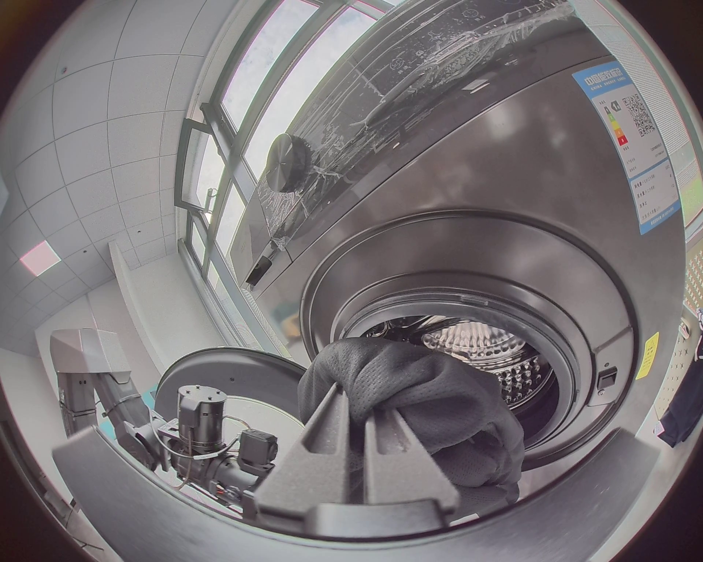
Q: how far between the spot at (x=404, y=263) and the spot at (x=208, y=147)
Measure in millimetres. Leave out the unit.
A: 2553
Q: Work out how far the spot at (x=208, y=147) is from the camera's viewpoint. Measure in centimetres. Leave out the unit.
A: 151.1
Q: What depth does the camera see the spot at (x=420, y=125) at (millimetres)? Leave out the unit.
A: 100
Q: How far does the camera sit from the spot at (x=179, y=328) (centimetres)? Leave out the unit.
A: 270.6
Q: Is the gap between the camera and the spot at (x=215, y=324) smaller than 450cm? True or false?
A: true
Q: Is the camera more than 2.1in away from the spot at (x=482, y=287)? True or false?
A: true
